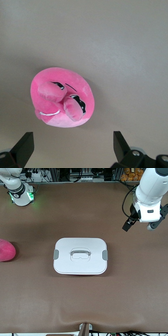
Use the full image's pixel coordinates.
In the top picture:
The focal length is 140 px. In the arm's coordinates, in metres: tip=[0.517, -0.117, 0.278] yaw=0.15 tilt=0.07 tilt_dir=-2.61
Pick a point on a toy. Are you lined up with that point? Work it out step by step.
Toy: pixel (62, 98)
Going straight down, the gripper lands at: (80, 106)
Gap right in the picture ≈ -0.034 m
Gap up in the picture ≈ 0.017 m
Picture right, in the arm's axes = (cos(yaw), sin(yaw)) = (cos(0.15), sin(0.15)) = (0.989, 0.149)
Picture up, in the arm's axes = (-sin(yaw), cos(yaw)) = (-0.149, 0.989)
Move = gap right × picture right + gap up × picture up = -0.034 × (0.989, 0.149) + 0.017 × (-0.149, 0.989) = (-0.036, 0.012) m
New position = tip + move = (0.517, -0.117) + (-0.036, 0.012) = (0.481, -0.105) m
Distance to move = √((-0.036)² + 0.012²) = 0.038 m
Lined up (within 0.02 m)? 0.038 ≥ 0.02, so no
